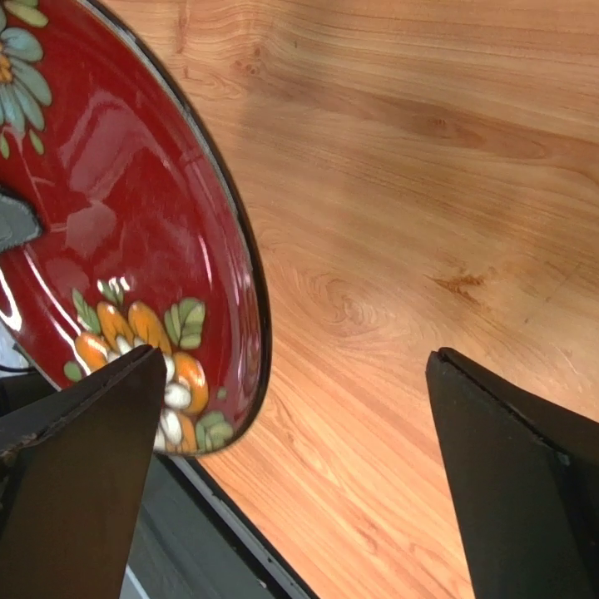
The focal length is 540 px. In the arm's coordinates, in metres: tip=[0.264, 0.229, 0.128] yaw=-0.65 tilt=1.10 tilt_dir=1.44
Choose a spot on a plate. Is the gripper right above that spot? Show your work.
Plate: pixel (107, 188)
Going straight down, the gripper lands at: (291, 359)
Error right in the picture ≈ -0.048 m
Error up in the picture ≈ 0.051 m
Picture right, in the arm's axes = (cos(yaw), sin(yaw)) = (cos(-0.65), sin(-0.65)) = (0.796, -0.605)
Picture up, in the arm's axes = (-sin(yaw), cos(yaw)) = (0.605, 0.796)
Move = error right * picture right + error up * picture up = -0.048 * (0.796, -0.605) + 0.051 * (0.605, 0.796) = (-0.007, 0.070) m
New position = tip + move = (0.264, 0.229) + (-0.007, 0.070) = (0.257, 0.299) m
Distance to move = sqrt((-0.007)^2 + 0.070^2) = 0.070 m
Lined up (within 0.02 m)? 0.070 >= 0.02, so no
